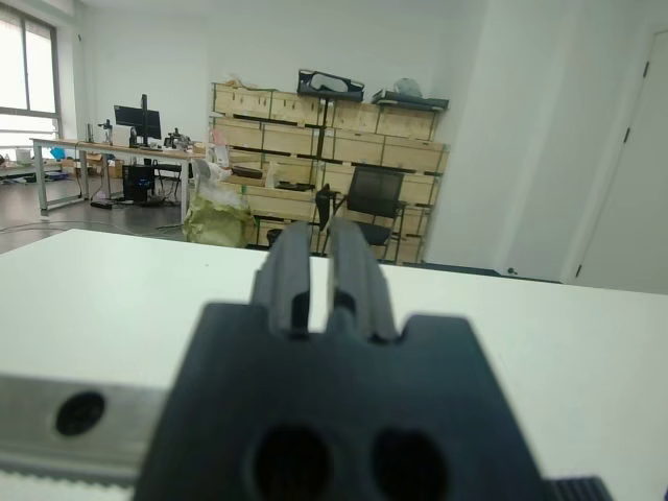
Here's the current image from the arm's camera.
Q: whats closer to the camera the surface at 349,39 or the office chair at 373,204
A: the office chair at 373,204
Q: The surface at 105,185 is how far from the camera? No need to be exact.
A: 3.4 m
Q: Report the point-to-point distance between the office chair at 373,204 and the surface at 505,352. No need to be exact.
A: 2.3 m
Q: How far is the surface at 309,199 from where the picture was taken? No need to be exact.
A: 2.7 m
Q: Which is nearest the camera out of the surface at 275,104 and the surface at 525,105?
A: the surface at 525,105
